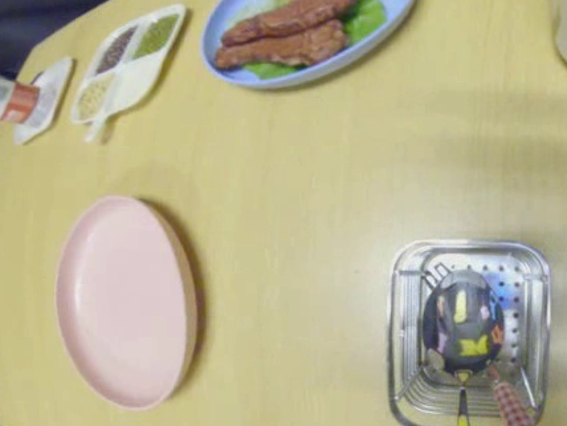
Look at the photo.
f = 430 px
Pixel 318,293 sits 31.5 cm from the camera.
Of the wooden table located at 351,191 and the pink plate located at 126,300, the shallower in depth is the wooden table.
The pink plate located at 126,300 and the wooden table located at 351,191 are 25.3 cm apart.
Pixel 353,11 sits 33.5 cm from the camera.
